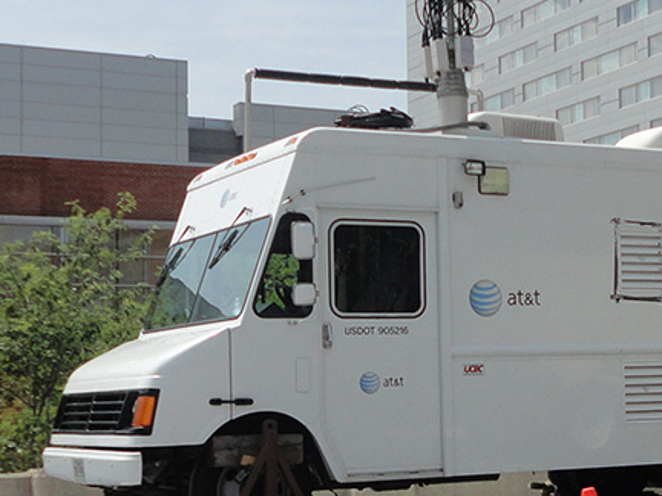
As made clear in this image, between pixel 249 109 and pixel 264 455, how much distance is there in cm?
356

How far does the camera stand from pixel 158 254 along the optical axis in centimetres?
3616

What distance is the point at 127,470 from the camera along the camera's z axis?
9.68 m

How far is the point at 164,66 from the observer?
255ft

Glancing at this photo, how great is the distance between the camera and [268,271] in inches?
400

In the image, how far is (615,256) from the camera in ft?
36.8

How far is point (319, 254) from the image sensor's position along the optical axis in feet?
33.9

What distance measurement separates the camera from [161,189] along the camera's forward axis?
37733 mm

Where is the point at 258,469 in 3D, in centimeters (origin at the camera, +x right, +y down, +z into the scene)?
(-46, 146, 984)

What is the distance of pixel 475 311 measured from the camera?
10.7 meters

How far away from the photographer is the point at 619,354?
36.6 feet

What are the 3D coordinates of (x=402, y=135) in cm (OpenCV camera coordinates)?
(52, -81, 1059)

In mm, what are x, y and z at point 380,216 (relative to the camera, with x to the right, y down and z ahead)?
(365, -223, 10552)
